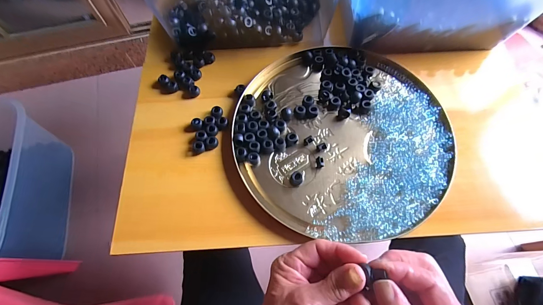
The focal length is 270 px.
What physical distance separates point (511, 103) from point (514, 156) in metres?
0.224

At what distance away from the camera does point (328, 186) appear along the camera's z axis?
1.152ft

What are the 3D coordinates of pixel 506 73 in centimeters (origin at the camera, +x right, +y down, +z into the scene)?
(98.4, -32.9, 112.7)

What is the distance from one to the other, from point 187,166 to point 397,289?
28.1 centimetres

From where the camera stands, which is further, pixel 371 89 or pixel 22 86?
pixel 22 86

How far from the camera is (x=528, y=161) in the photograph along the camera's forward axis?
1.087 meters

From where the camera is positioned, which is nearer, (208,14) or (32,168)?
(208,14)

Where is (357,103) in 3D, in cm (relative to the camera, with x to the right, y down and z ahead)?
(12.5, -7.2, 39.4)

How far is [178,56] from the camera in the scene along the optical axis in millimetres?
436

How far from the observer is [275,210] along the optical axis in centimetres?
34.2

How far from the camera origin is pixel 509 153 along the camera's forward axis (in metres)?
1.167

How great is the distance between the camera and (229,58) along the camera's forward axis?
44.5cm

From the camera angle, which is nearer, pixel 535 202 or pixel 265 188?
pixel 265 188

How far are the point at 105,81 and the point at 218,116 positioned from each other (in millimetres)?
894

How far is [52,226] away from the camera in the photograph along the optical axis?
2.490 ft

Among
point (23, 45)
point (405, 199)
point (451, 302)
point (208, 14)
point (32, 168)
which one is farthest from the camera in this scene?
point (23, 45)

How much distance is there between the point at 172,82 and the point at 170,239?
23.1 centimetres

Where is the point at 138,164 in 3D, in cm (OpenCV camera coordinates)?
(-18.1, 1.6, 36.8)

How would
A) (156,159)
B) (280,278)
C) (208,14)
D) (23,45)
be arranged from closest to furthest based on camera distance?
(280,278) → (156,159) → (208,14) → (23,45)

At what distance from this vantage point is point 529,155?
1.076 m

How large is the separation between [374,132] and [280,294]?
24.9 centimetres

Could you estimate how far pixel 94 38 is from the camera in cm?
106.7

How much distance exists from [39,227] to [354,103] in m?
0.841
